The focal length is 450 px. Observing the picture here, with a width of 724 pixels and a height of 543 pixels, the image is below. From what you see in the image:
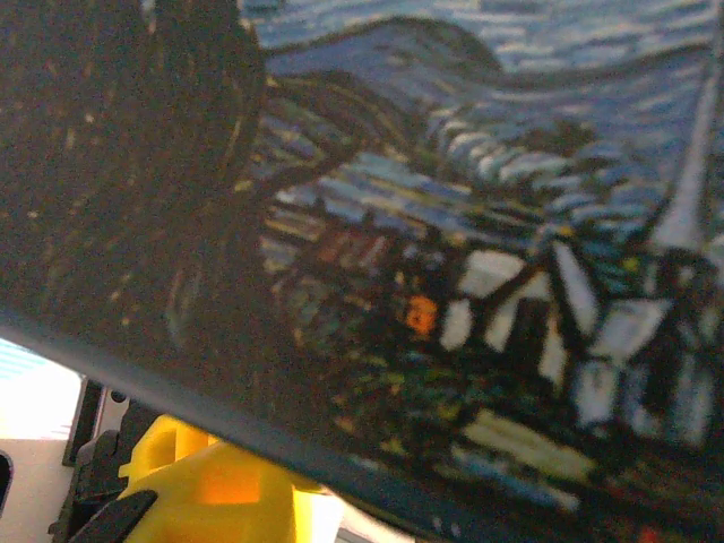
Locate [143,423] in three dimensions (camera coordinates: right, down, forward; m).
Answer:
(-0.069, 0.048, 0.142)

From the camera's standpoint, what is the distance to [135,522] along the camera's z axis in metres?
0.056

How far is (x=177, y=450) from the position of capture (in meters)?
0.133

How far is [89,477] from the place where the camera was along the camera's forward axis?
0.138 meters

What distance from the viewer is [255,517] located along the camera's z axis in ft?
0.190

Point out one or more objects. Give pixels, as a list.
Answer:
- box [454, 226]

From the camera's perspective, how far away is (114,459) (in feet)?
0.459

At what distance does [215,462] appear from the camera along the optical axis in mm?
68

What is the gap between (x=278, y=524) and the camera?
0.189 ft

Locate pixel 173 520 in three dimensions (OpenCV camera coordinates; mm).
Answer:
(-23, 32, 56)

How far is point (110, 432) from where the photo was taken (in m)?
0.144
